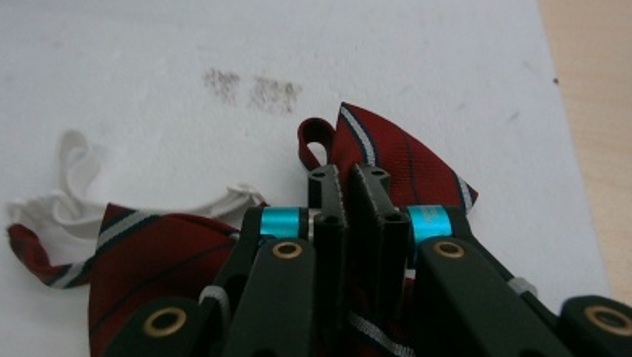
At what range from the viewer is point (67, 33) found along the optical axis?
0.209 metres

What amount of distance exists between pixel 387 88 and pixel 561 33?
0.139m

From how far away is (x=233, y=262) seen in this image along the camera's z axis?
2.85 inches

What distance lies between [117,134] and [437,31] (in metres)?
0.176

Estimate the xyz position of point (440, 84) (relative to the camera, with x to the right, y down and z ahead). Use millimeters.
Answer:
(61, -46, 172)

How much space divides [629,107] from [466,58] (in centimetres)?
8.7

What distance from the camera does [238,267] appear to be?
0.071 meters

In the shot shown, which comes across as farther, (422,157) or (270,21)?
(270,21)

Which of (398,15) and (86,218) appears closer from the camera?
(86,218)

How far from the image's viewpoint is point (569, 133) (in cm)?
15.2

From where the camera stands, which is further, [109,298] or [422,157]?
[422,157]

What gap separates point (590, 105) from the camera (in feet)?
0.610

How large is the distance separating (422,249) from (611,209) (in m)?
0.125

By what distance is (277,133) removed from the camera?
0.154 metres

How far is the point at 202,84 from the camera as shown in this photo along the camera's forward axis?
175mm

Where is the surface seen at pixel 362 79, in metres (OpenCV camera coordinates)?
(0.023, -0.049, 0.175)

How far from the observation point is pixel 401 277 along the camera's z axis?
0.257 ft

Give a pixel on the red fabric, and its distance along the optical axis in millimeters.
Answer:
(390,152), 115 millimeters
